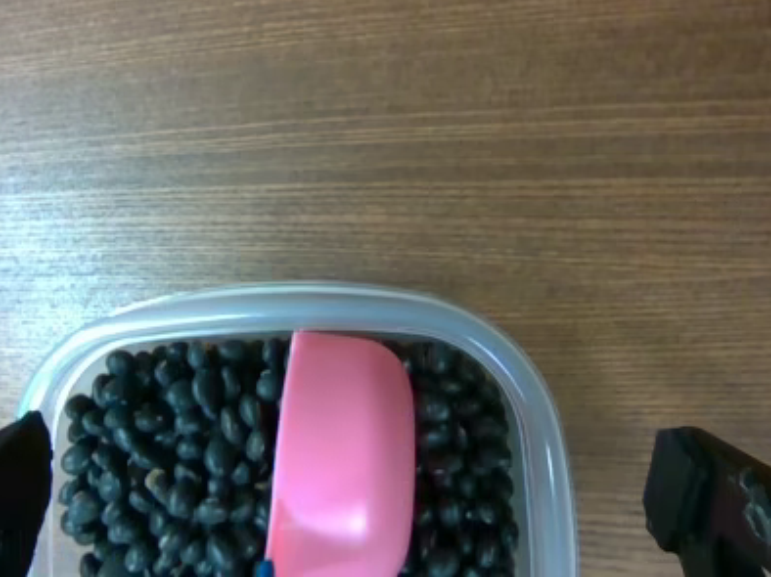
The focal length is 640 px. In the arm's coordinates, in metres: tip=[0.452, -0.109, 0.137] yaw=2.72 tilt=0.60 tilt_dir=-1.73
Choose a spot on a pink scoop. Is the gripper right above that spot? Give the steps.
Pink scoop: at (341, 495)
Where the gripper would land: (409, 399)
Error right in the image ≈ -0.014 m
Error up in the image ≈ -0.022 m
Image right, in the arm's axes = (cos(yaw), sin(yaw)) = (cos(2.72), sin(2.72)) = (-0.912, 0.409)
Image up, in the arm's axes = (-sin(yaw), cos(yaw)) = (-0.409, -0.912)
Move = error right · image right + error up · image up = -0.014 · (-0.912, 0.409) + (-0.022) · (-0.409, -0.912) = (0.022, 0.014) m
Goal = tip + move = (0.452, -0.109) + (0.022, 0.014) = (0.474, -0.095) m
Distance to move = √(0.022² + 0.014²) = 0.026 m
Lined up (within 0.02 m)? 0.026 ≥ 0.02, so no
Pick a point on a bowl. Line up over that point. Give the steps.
Bowl: at (259, 310)
Where the gripper would land: (409, 399)
Error right in the image ≈ -0.043 m
Error up in the image ≈ 0.022 m
Image right, in the arm's axes = (cos(yaw), sin(yaw)) = (cos(2.72), sin(2.72)) = (-0.912, 0.409)
Image up, in the arm's axes = (-sin(yaw), cos(yaw)) = (-0.409, -0.912)
Move = error right · image right + error up · image up = -0.043 · (-0.912, 0.409) + 0.022 · (-0.409, -0.912) = (0.030, -0.038) m
Goal = tip + move = (0.452, -0.109) + (0.030, -0.038) = (0.482, -0.147) m
Distance to move = √(0.030² + (-0.038)²) = 0.048 m
Already lined up (within 0.02 m)? 0.048 ≥ 0.02, so no
